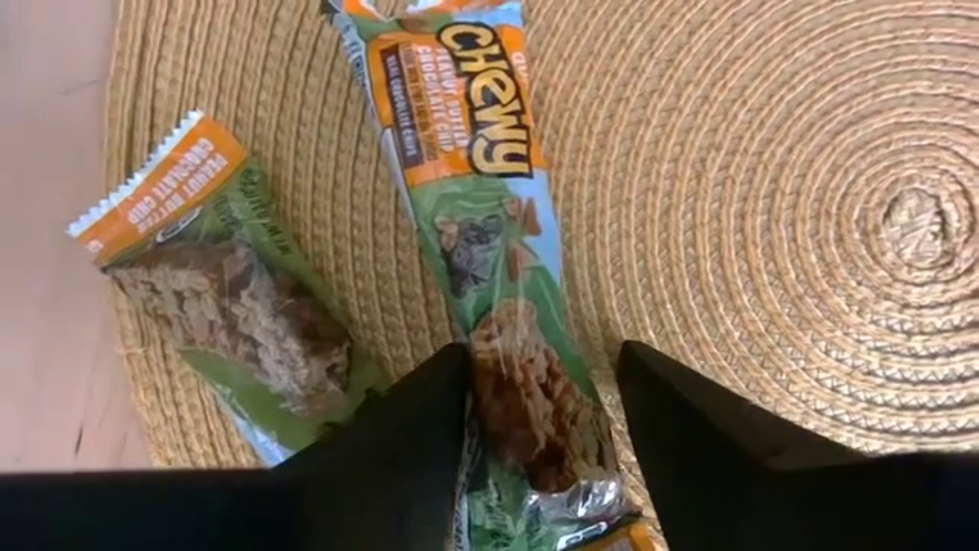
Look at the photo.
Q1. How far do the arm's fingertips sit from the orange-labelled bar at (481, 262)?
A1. My estimate: 29 millimeters.

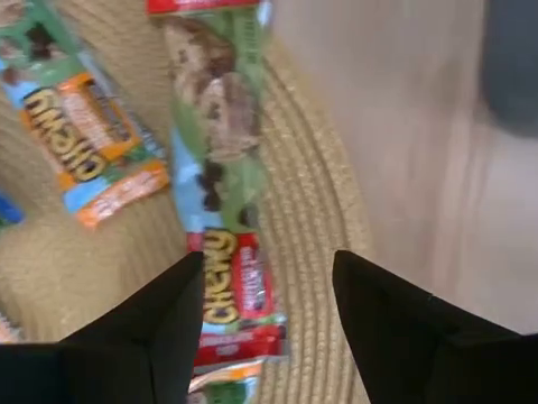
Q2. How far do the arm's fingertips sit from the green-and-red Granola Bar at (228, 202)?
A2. My estimate: 31 millimeters.

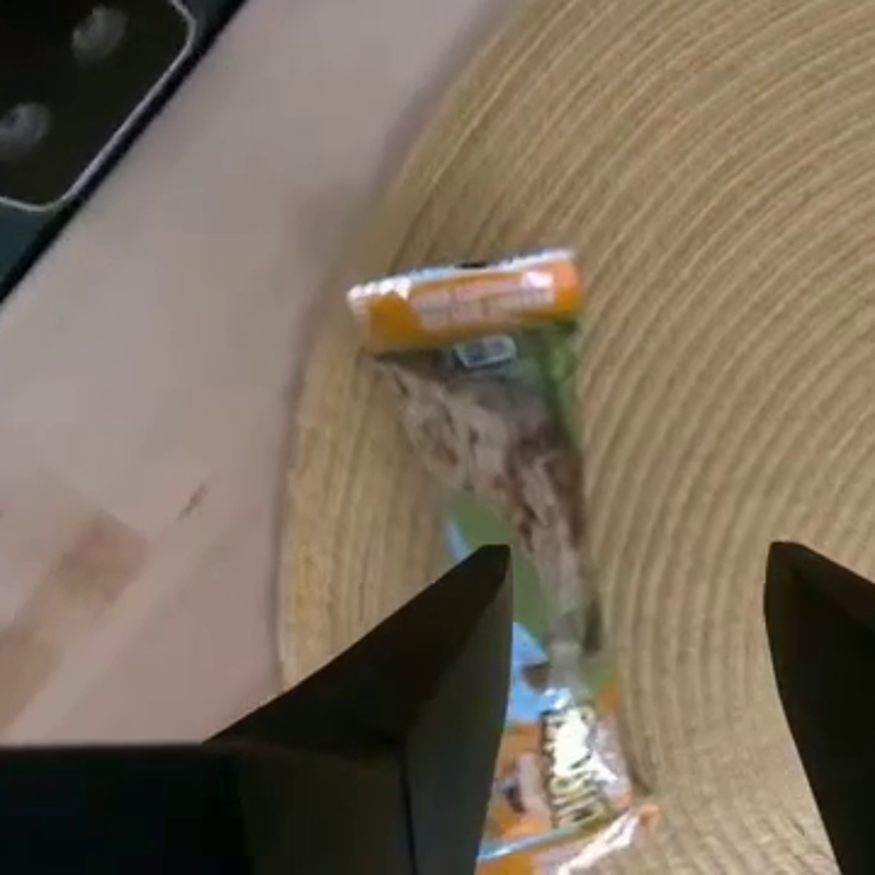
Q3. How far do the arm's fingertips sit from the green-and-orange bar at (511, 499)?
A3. My estimate: 45 millimeters.

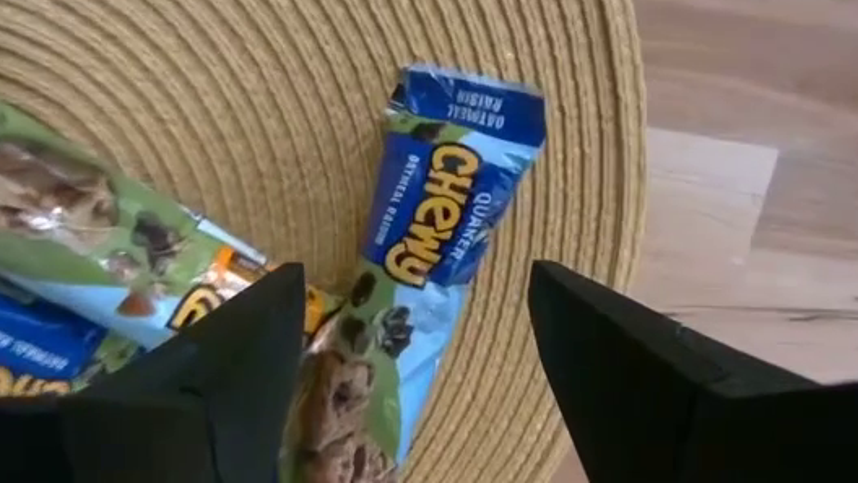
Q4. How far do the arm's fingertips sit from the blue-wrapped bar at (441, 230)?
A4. My estimate: 24 millimeters.

